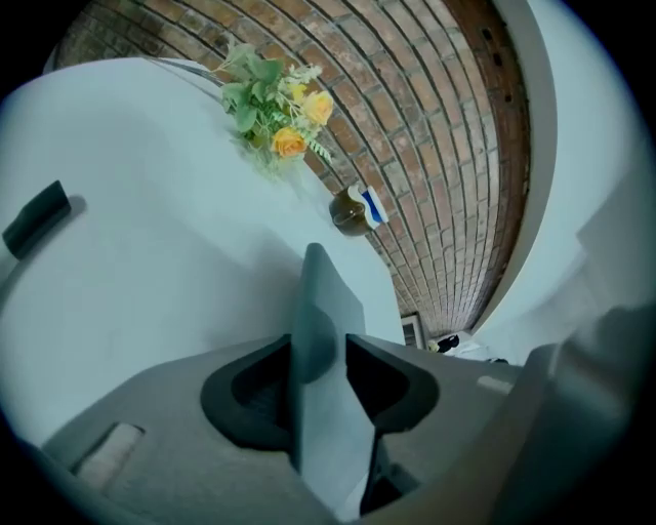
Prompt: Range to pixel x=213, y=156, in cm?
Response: 11.0 centimetres.

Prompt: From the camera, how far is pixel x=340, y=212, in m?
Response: 0.260 metres.

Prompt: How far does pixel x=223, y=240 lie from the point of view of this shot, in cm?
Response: 10.0 centimetres.

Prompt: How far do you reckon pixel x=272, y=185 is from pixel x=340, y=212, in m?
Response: 0.127 metres.

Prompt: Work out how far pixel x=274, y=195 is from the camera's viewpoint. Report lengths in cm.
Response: 16.7 centimetres.

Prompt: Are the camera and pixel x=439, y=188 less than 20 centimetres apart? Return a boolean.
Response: False

